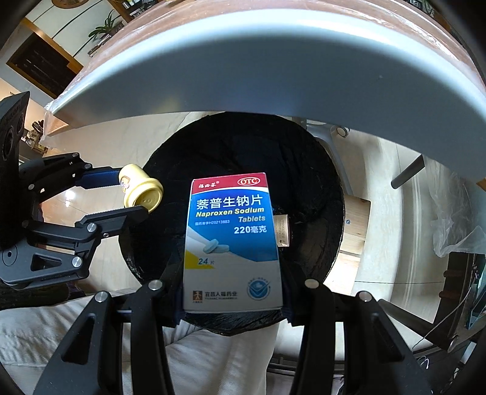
What width must the gripper clear to close on the Naproxen Sodium tablet box at column 232, row 239? My estimate is 3.9 cm.
